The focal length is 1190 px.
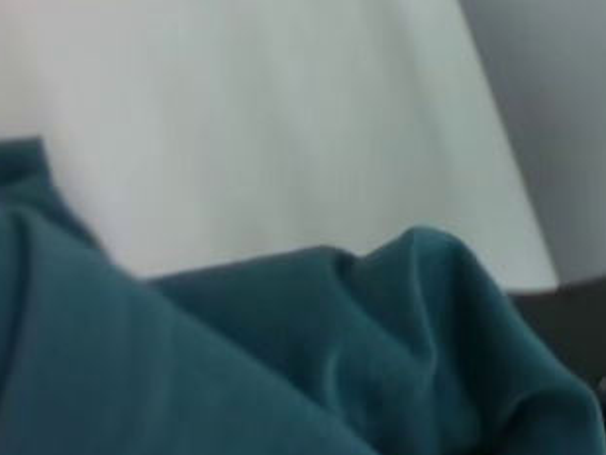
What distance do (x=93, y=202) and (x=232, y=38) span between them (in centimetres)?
11.8

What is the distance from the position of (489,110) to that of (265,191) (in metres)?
0.257

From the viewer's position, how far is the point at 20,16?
1.174 ft

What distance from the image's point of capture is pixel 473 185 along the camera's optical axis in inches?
24.19

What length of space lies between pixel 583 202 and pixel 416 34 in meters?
0.167

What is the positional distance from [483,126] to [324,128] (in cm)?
17.9

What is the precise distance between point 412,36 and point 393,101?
5.9cm

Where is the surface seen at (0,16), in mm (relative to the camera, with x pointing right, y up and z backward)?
(-86, 61, -350)

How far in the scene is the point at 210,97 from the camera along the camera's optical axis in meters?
0.430

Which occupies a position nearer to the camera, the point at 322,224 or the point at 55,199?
the point at 55,199

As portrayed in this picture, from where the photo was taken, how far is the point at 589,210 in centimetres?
70.2

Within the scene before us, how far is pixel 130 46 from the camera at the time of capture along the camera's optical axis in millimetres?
398

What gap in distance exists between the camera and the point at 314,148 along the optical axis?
48.4 centimetres

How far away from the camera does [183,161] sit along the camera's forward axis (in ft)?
1.330

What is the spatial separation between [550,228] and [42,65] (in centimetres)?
42.1

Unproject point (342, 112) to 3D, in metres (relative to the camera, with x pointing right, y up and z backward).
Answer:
(0.017, 0.050, -0.513)

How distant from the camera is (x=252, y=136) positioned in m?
0.446

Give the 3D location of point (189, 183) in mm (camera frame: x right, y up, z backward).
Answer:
(-38, 15, -404)

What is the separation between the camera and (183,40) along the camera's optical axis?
426mm

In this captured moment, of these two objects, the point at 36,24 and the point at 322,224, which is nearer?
the point at 36,24
